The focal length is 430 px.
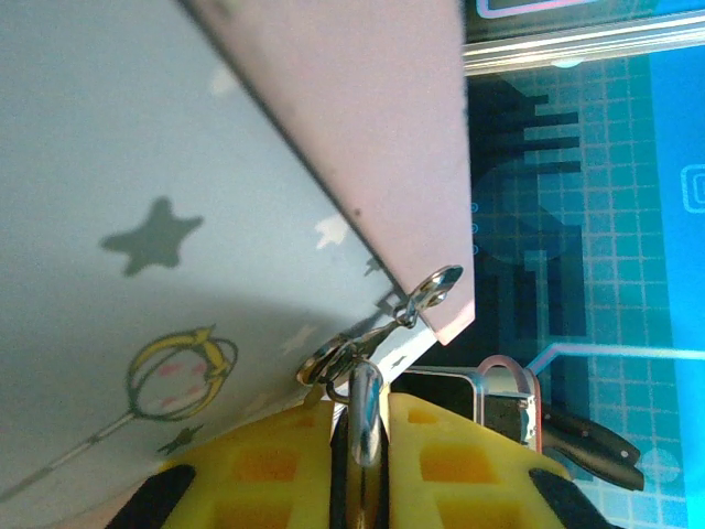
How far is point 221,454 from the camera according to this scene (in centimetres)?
6.6

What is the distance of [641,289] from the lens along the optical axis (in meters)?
0.628

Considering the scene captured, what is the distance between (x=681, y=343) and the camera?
60.1cm

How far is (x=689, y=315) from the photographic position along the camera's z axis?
0.604 metres

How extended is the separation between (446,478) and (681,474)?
2.329ft

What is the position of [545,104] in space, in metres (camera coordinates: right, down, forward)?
(0.328, -0.271, 0.721)

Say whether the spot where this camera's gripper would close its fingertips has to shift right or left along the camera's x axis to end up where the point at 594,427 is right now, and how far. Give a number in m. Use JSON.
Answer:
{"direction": "right", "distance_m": 0.298}

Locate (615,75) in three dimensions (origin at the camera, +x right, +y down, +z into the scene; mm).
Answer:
(431, -309, 696)

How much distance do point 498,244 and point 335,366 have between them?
67.3cm

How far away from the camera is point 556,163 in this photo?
69.9 cm

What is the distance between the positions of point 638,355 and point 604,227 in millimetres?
195

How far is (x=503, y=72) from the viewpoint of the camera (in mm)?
752

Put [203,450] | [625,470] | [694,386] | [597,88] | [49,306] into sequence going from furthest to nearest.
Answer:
1. [597,88]
2. [694,386]
3. [625,470]
4. [203,450]
5. [49,306]

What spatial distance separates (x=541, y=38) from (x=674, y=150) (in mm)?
277

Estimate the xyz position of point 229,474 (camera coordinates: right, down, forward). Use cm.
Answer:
(-1.8, 3.1, 6.3)

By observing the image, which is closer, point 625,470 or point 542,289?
point 625,470

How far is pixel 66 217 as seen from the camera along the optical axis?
32 millimetres

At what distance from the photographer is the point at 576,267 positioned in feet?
2.167

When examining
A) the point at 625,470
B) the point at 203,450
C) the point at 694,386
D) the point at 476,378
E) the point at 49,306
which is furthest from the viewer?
the point at 694,386

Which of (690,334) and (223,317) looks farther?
(690,334)

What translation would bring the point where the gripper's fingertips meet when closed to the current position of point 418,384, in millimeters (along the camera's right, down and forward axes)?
(29, 22, 107)

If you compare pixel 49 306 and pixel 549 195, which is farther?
pixel 549 195

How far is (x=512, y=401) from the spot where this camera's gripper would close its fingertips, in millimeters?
128

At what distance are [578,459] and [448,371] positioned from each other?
0.430 meters

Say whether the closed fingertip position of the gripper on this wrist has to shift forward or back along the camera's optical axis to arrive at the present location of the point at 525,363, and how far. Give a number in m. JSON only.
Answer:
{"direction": "forward", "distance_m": 0.563}

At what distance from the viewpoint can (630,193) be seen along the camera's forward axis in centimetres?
65.8

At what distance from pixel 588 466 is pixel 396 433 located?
558 millimetres
